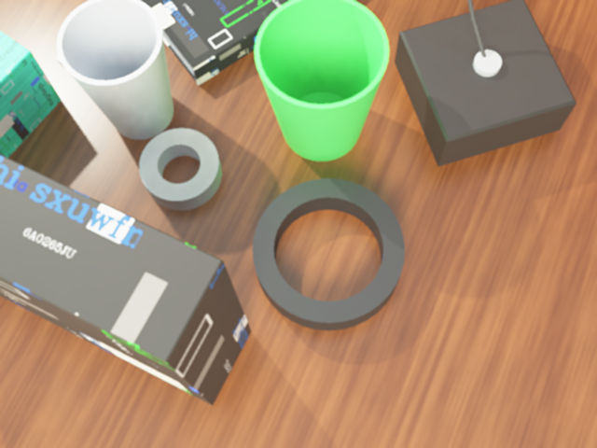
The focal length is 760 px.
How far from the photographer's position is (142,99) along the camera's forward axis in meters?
0.522

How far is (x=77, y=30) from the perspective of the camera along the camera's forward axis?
51.8 centimetres

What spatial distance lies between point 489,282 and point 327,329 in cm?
12.0

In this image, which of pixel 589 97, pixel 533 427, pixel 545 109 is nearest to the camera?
pixel 533 427

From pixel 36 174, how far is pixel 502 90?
0.324m

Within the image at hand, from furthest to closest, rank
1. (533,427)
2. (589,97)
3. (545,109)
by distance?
(589,97), (545,109), (533,427)

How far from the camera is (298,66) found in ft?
1.822

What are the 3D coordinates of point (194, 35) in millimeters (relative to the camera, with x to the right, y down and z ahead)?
(-81, -147, 589)

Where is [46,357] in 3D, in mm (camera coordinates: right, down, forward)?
(-176, 93, 526)

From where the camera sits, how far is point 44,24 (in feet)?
2.048

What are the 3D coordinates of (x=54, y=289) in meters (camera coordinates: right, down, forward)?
(-0.120, 0.032, 0.372)

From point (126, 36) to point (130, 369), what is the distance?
0.777 ft

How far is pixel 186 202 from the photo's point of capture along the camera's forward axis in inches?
21.59

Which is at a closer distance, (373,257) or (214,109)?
(373,257)

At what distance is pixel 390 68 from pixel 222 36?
13.5cm

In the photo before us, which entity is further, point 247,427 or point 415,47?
point 415,47

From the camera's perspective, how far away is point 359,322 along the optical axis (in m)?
0.523

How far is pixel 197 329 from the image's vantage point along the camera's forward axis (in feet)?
1.268

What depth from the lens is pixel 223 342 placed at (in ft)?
1.498

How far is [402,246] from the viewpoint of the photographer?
1.712 ft

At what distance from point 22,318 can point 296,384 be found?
0.656 feet

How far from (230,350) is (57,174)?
0.669ft

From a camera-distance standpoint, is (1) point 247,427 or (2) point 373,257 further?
(2) point 373,257
